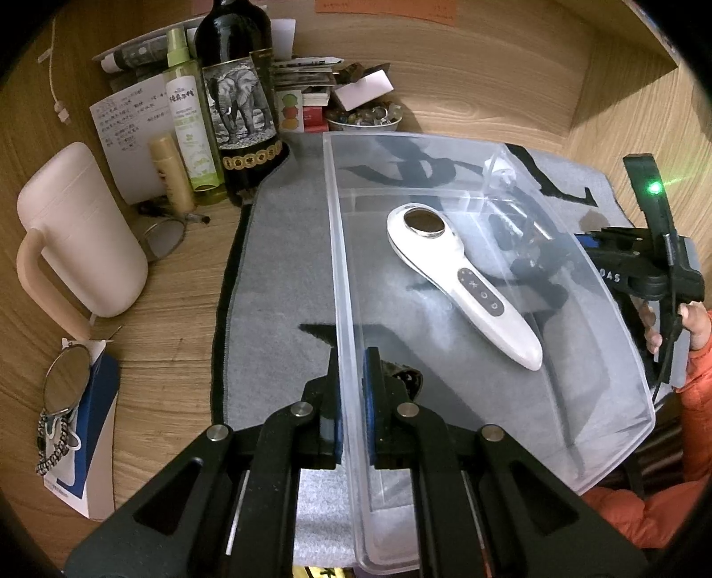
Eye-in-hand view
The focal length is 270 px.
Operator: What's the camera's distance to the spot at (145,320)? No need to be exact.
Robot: 7 inches
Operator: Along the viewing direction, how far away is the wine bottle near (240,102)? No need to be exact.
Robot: 7 inches
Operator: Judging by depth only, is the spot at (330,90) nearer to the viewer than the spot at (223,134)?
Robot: No
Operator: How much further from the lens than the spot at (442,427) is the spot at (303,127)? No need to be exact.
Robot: 9 inches
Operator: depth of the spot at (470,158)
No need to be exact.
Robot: 8 inches
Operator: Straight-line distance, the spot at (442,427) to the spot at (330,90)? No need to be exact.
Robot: 13 inches
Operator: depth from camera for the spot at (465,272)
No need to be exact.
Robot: 7 inches
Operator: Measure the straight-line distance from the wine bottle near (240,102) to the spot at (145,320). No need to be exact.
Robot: 8 inches
